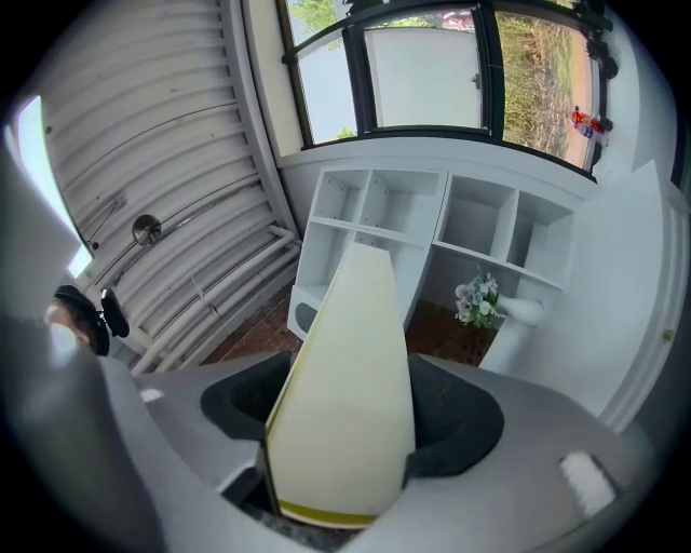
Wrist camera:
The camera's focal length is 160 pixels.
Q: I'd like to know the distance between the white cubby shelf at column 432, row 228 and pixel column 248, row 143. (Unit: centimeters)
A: 162.6 centimetres
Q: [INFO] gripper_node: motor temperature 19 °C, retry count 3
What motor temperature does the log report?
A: 19 °C
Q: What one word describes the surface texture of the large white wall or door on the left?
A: Ribbed
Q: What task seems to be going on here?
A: The gripper seems to be holding a long, pale item near some white furniture, perhaps to put it away.
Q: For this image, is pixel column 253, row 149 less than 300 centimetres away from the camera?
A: yes
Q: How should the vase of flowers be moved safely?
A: Hold it gently but firmly by the vase and keep the blooms from being crushed.
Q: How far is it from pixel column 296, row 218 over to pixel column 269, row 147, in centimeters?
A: 72.2 centimetres
